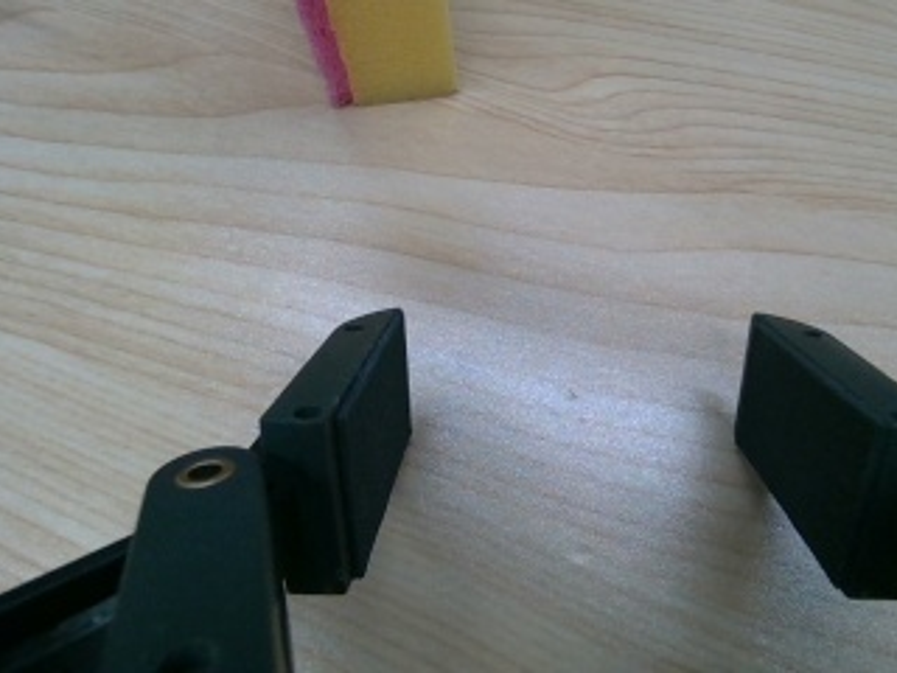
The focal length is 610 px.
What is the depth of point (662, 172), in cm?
13.9
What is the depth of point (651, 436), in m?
0.109
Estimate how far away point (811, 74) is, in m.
0.156
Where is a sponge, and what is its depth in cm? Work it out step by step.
Location: (379, 40)
Edge pixels: (315, 53), (452, 53)
Size in pixels = 452 - 315 = 137 px
Real size ≈ 3.0 cm
Depth = focal length * real size / size in pixels = 610 * 3.0 / 137 = 13.4 cm
